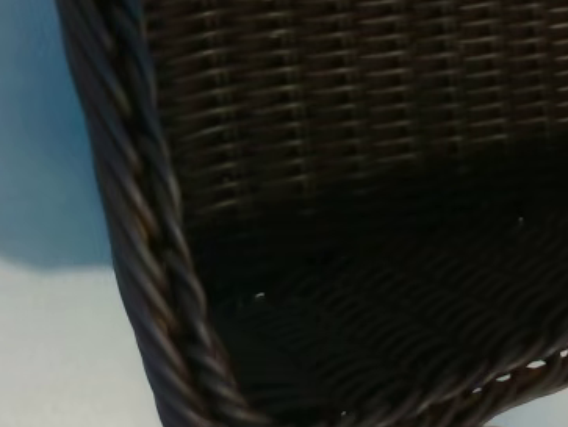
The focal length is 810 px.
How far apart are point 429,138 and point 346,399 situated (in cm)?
5.9

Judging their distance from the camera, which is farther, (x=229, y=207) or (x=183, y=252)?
(x=229, y=207)

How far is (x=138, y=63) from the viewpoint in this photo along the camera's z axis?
3.83 inches

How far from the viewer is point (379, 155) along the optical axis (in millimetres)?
150

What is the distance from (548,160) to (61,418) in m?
0.104

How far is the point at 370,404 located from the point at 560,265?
0.157 ft

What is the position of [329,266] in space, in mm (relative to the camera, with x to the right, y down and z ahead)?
(8, 10, 149)

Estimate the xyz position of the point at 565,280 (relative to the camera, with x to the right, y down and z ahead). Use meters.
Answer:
(0.048, 0.011, 0.135)

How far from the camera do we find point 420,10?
5.88 inches

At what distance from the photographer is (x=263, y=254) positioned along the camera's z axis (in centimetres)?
14.5

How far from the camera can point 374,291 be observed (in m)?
0.140

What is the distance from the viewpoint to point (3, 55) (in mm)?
126

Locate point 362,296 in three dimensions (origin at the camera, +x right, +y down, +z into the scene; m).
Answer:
(0.013, 0.014, 0.139)

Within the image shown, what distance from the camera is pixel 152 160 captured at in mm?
99

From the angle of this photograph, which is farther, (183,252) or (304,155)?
(304,155)

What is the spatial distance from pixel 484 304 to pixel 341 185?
0.034 meters

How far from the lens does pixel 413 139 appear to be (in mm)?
152

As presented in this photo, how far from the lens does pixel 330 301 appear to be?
14.0cm

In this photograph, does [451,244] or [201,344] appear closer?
[201,344]

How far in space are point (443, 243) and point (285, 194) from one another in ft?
0.105

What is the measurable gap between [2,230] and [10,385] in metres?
0.025
